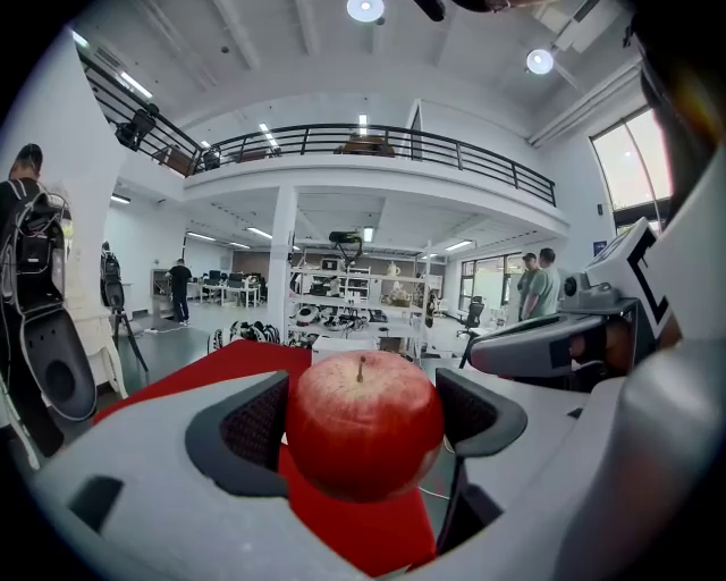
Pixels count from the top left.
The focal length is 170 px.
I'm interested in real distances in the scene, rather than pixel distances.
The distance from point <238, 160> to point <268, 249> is 3882 mm.
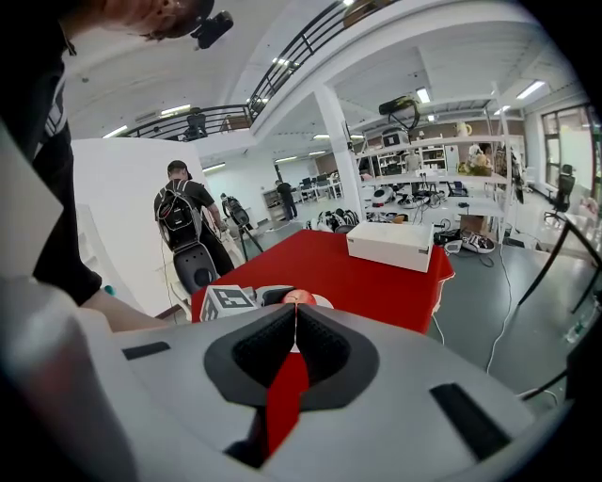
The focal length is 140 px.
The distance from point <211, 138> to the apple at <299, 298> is 4071 mm.
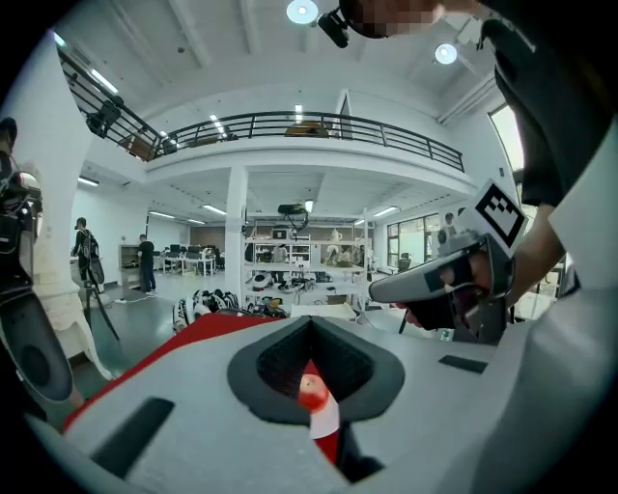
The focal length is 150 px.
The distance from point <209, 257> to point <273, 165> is 5320 mm.
